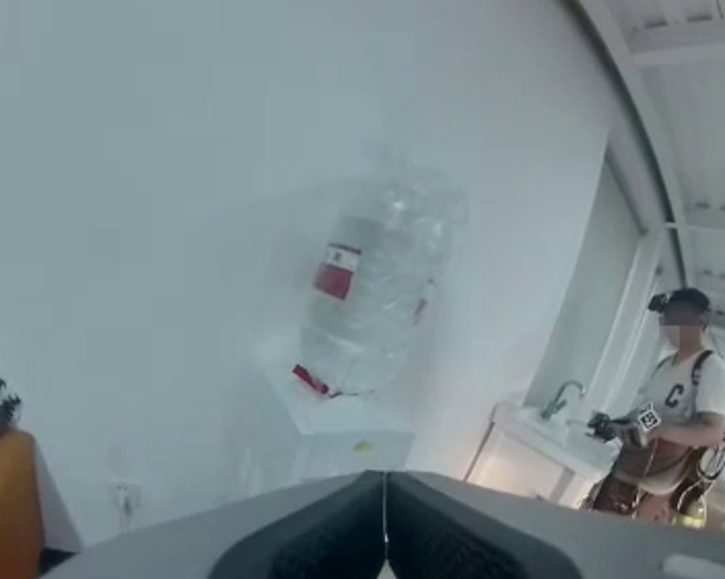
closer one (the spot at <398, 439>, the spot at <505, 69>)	the spot at <398, 439>
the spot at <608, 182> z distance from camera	1811 mm
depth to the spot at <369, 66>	743 mm
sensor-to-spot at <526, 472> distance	1059 mm
